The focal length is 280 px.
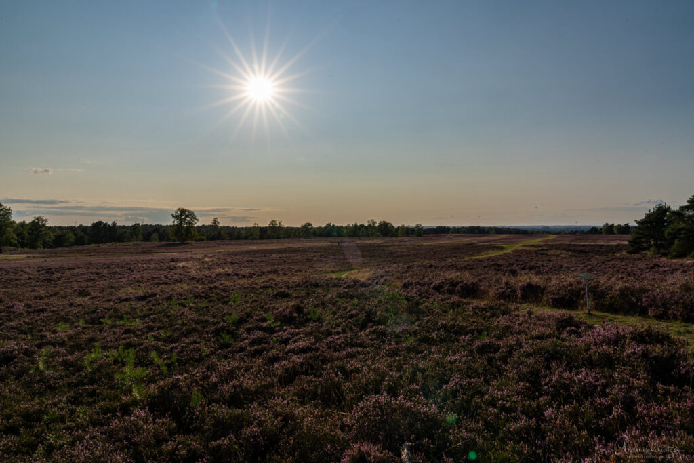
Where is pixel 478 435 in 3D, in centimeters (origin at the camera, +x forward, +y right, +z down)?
(485, 226, 349)

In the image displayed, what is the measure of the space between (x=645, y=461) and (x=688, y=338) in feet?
24.6

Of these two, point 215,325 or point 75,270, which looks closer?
point 215,325

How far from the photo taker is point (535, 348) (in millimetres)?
7820

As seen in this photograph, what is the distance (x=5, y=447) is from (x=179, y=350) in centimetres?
520

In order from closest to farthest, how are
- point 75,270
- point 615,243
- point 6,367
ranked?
1. point 6,367
2. point 75,270
3. point 615,243

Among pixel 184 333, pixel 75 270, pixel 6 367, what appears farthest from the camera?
pixel 75 270

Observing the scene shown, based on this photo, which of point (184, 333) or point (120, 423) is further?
point (184, 333)

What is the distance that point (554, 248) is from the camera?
53.0 m

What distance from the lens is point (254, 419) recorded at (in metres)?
5.76

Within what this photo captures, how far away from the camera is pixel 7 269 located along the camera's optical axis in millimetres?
32188

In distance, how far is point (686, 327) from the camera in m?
9.24

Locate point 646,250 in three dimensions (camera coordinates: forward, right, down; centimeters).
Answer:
(4572, 4824, 306)

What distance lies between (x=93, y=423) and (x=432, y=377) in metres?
7.66

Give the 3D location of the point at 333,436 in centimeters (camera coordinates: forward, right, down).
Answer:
(498, -23, 360)

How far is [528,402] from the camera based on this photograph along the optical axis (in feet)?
18.4

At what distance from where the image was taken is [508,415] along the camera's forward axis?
5.36 metres

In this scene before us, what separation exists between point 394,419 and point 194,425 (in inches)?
160

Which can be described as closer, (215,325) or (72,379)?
(72,379)

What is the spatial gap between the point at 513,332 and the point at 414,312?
4.27 metres

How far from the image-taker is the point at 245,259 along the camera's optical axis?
157ft

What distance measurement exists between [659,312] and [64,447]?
17.8 metres

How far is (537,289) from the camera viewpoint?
14.7m
